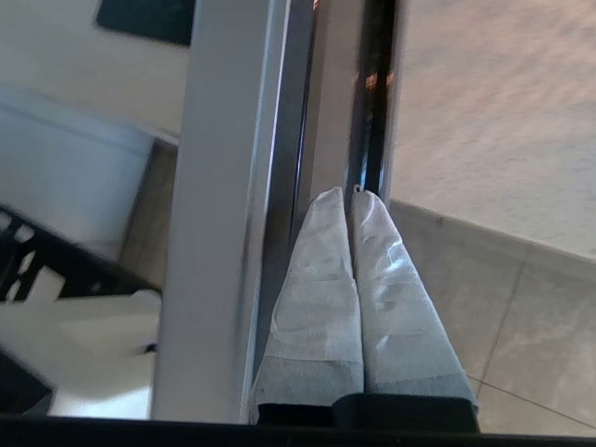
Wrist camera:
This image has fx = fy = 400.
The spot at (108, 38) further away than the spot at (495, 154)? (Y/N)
Y.

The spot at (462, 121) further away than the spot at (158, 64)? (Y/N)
N.

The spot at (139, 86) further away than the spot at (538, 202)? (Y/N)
Y.

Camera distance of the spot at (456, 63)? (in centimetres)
36.1 centimetres.

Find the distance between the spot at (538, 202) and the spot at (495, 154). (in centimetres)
5.4 centimetres.

